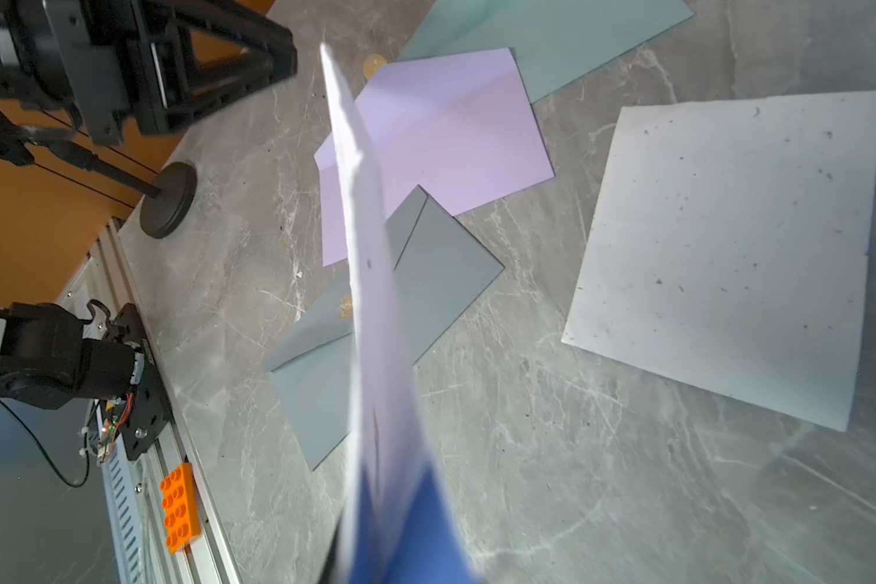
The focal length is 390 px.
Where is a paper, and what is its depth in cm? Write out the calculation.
Position in the image: (725, 270)
Opposite edges: (704, 388), (751, 100)
Size in the image = √((751 - 704)² + (388 - 100)²) = 292 px
Actual size ≈ 17.2 cm
Distance from the camera = focal length · actual size / size in the image = 390 · 17.2 / 292 = 23.0 cm
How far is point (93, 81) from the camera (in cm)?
17.9
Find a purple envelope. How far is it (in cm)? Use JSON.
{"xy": [444, 109], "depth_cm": 37.6}
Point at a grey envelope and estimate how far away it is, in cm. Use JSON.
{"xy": [447, 268], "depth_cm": 32.0}
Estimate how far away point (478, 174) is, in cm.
33.4
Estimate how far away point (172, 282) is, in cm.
52.7
